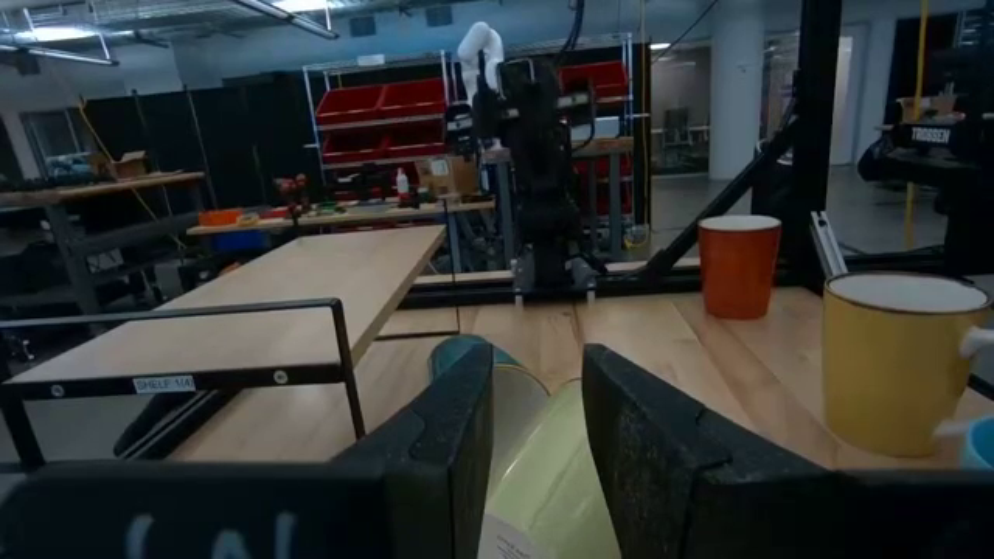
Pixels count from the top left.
Operator: Ignoring left-right and up-down, how far ahead of the fingers along the tool axis is the yellow-patterned mug at (906, 339) in inches? Roughly is fine. Write numbers in words.
Robot: Eight inches
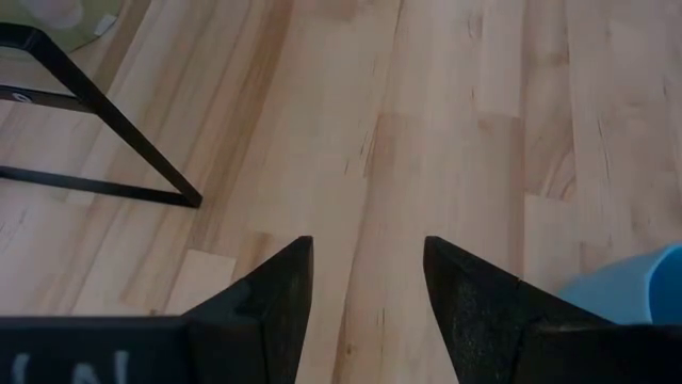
Operator: Ignoring left-right and up-down, how far ahead of the fingers along the tool axis is the dark metal frame bar at (22, 37) in inches? Roughly is fine. Write numbers in words.
Robot: Two inches
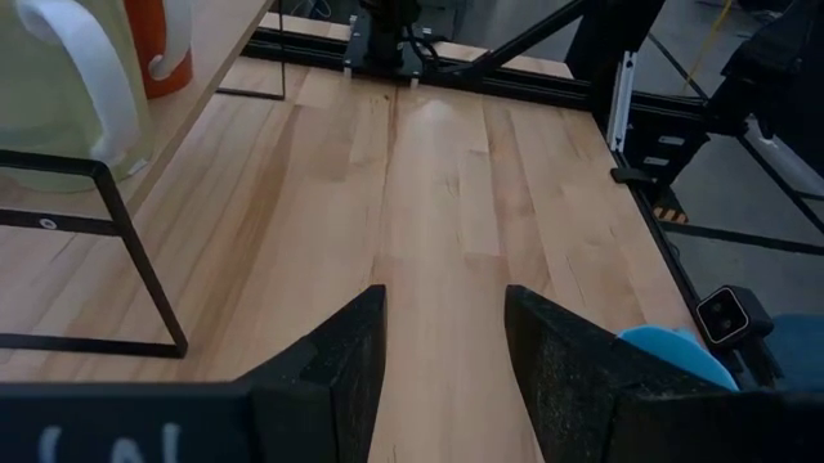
Operator: Ignoring left-right and up-down, how far ahead of the fingers along the tool axis is the mug at (173, 77) in inches? Roughly is fine. Write numbers in words.
Robot: Nine inches
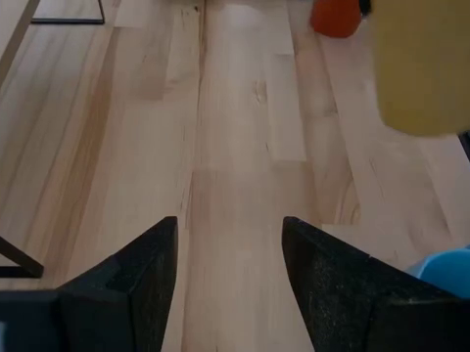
Operator: Ignoring left-right and up-down, how far ahead of the fingers along the tool axis is the teal mug at (469, 272) in inches? Roughly is fine. Write numbers in words.
Robot: Four inches
